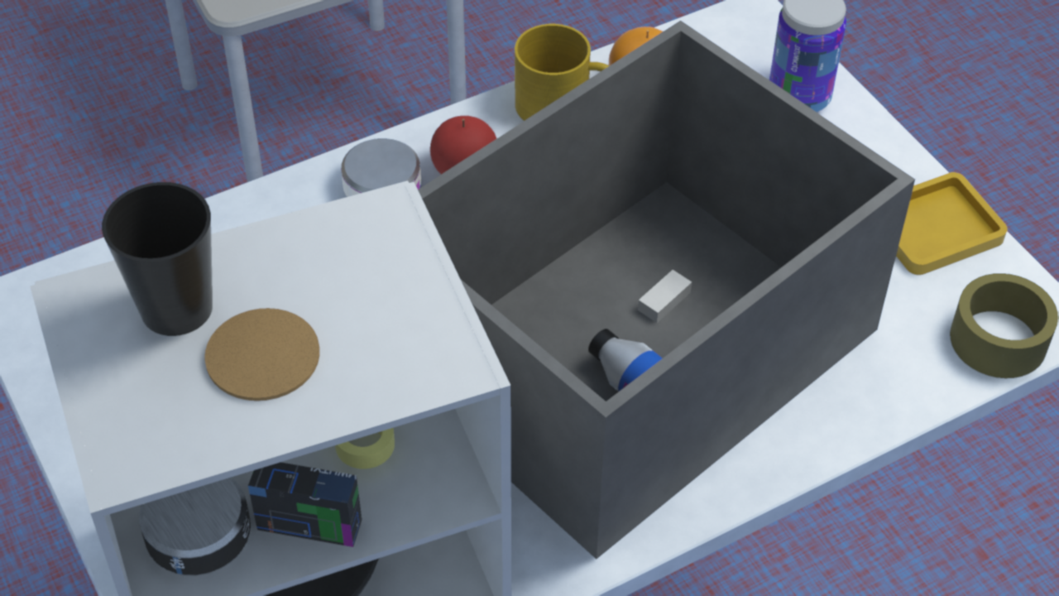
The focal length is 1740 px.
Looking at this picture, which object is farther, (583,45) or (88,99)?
(88,99)

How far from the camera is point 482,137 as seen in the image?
186.0cm

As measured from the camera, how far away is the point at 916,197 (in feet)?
6.190

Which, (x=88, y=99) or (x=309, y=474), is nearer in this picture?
(x=309, y=474)

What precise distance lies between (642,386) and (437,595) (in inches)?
11.23

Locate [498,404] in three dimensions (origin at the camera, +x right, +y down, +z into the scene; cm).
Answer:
(-2.3, 8.0, 131.3)

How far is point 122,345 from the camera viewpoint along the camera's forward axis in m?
1.316

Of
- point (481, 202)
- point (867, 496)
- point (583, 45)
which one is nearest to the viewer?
point (481, 202)

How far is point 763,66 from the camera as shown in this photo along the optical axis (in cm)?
202.6

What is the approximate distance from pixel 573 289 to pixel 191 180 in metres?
1.458

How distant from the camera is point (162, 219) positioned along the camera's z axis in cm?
130.9

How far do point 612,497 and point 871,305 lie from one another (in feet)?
1.188

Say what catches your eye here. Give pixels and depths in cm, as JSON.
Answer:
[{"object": "tray", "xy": [946, 224], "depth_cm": 186.3}, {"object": "block", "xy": [664, 295], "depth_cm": 177.5}]

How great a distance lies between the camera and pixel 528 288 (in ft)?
5.914

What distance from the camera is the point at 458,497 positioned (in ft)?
4.691

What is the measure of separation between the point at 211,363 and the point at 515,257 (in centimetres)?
52.6

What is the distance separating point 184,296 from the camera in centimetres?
128.4

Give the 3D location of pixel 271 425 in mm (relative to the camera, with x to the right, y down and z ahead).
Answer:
(-188, 92, 1269)
